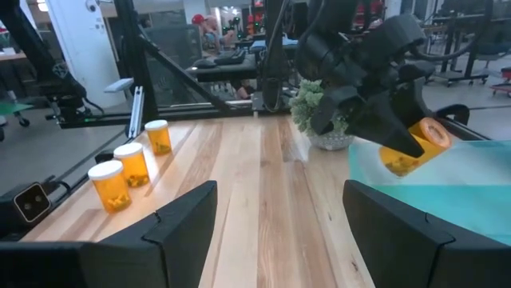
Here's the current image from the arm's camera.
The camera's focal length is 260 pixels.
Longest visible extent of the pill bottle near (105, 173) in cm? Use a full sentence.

At full length, the pill bottle near (105, 173) measures close to 7.4 centimetres.

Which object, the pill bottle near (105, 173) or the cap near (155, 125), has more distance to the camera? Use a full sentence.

Out of the pill bottle near (105, 173) and the cap near (155, 125), the one further from the camera is the cap.

